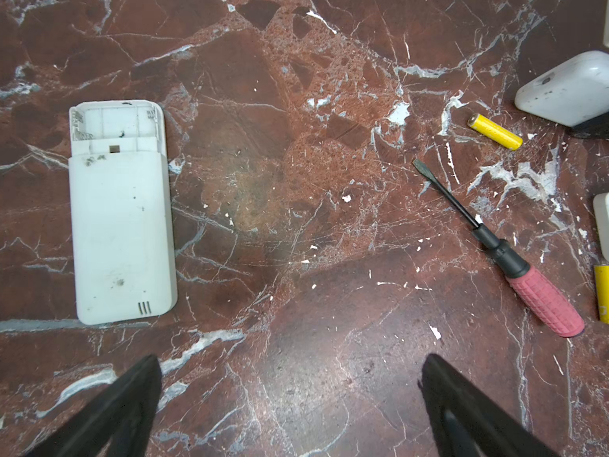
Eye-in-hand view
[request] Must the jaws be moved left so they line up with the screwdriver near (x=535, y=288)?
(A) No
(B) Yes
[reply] (A)
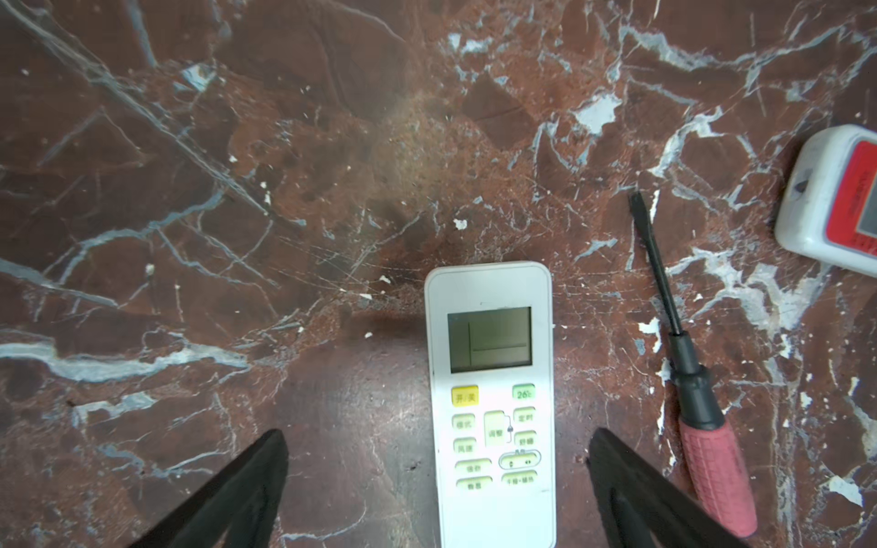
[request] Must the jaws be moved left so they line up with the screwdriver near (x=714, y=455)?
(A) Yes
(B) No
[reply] (B)
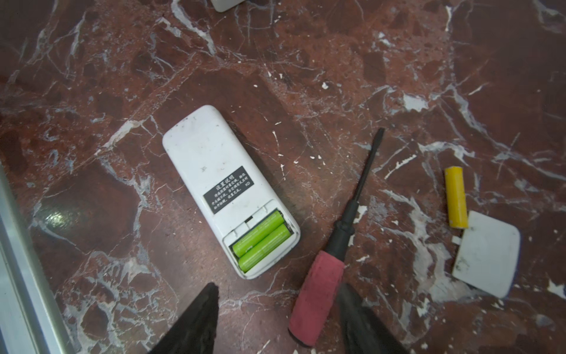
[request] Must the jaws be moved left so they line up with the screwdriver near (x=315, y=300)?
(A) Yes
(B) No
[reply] (B)
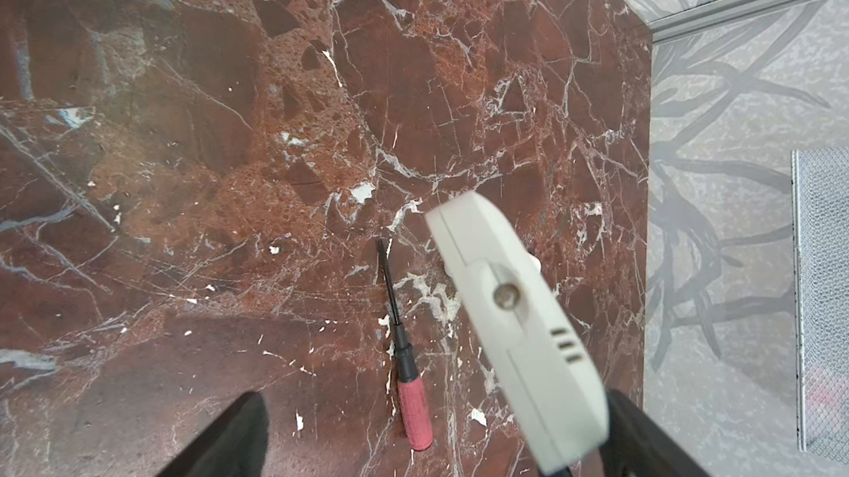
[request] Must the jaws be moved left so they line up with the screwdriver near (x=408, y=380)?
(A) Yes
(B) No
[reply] (A)
